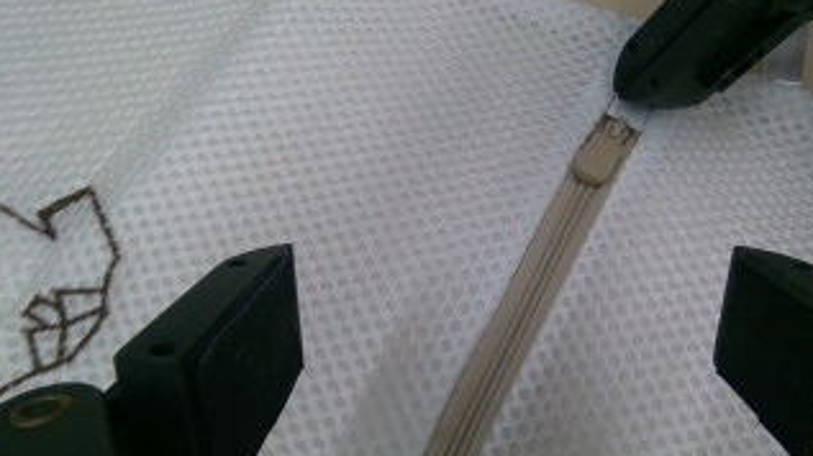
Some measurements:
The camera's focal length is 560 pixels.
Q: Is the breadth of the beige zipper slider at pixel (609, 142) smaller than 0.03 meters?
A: yes
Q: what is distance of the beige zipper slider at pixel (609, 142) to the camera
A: 163 millimeters
